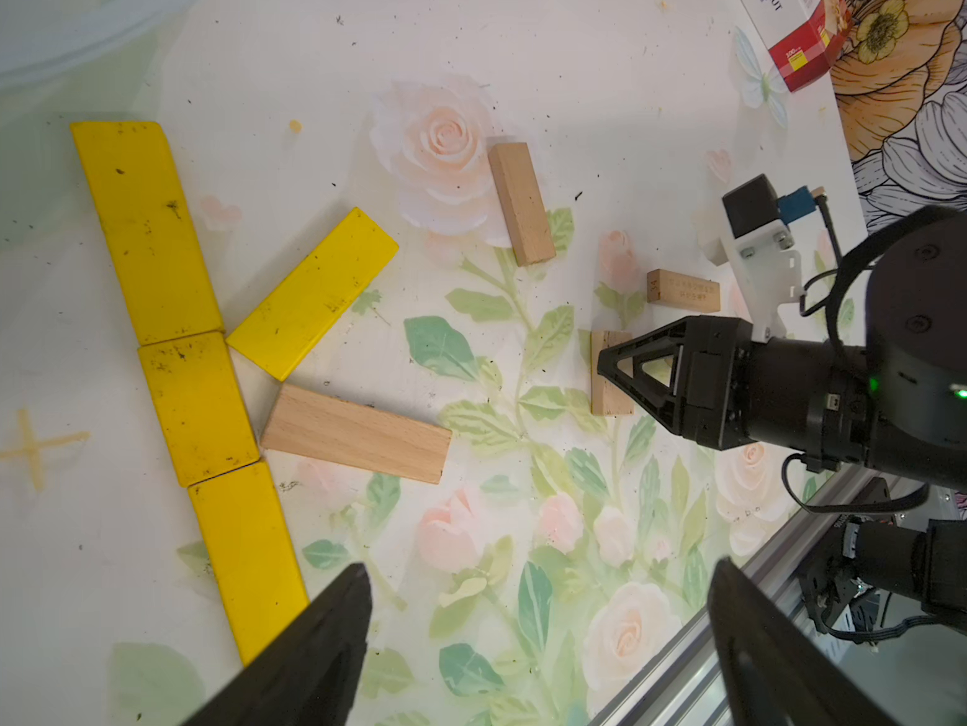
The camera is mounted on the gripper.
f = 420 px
The lateral move that lines the hand up with the pale wood block at <608, 403> is 0.05 metres right.
Moving straight along its axis, the tool tip reaches the level of the pale wood block at <608, 403> after 0.20 metres.
